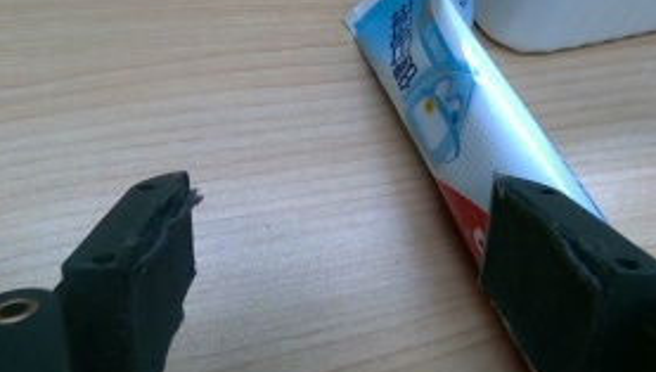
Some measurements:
Q1. please estimate depth for the tube at pixel column 453, row 122
(in centimetres)
A1. about 14.8 centimeters

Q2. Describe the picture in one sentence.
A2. A light blue, white and red tube lies on a light wood-grain surface beside part of a white object, with two black gripper fingers in the foreground.

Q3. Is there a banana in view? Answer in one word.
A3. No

Q4. Which one is closer up, the point at column 285, row 290 or the point at column 401, row 148?
A4. the point at column 285, row 290

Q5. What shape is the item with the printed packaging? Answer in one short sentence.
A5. It is a long tube with a flattened end.

